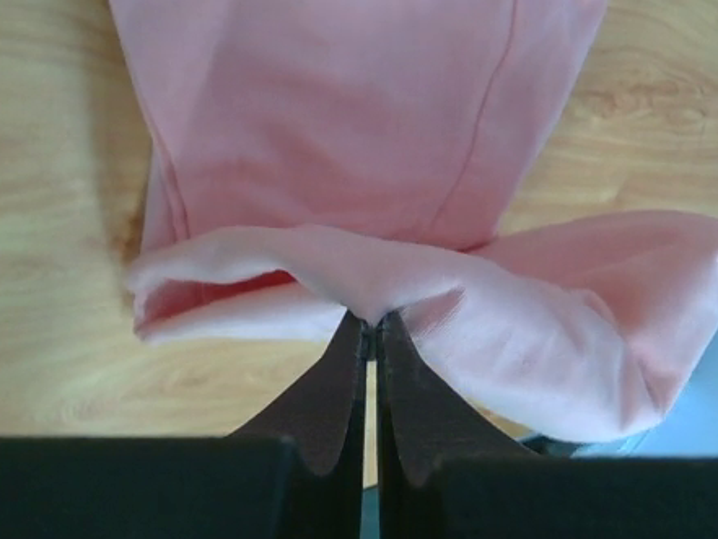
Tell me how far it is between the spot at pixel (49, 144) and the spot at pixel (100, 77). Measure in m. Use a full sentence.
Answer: A string stretched from the spot at pixel (49, 144) to the spot at pixel (100, 77) would measure 0.032 meters.
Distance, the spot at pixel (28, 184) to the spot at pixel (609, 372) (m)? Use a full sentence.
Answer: The estimated distance from the spot at pixel (609, 372) to the spot at pixel (28, 184) is 0.214 meters.
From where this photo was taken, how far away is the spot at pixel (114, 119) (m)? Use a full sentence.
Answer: In this image, the depth of the spot at pixel (114, 119) is roughly 0.240 meters.
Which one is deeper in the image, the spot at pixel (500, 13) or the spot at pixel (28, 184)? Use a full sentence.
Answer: Between the spot at pixel (28, 184) and the spot at pixel (500, 13), the greater distance from the camera belongs to the spot at pixel (500, 13).
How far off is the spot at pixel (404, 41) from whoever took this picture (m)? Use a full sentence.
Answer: Judging by eye, the spot at pixel (404, 41) is 0.275 meters from the camera.
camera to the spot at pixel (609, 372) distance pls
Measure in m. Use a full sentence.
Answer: The spot at pixel (609, 372) lies at roughly 0.187 meters from the camera.
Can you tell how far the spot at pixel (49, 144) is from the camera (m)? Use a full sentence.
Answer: The image puts the spot at pixel (49, 144) at a depth of 0.234 meters.
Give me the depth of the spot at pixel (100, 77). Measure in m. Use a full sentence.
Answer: The depth of the spot at pixel (100, 77) is 0.227 meters.
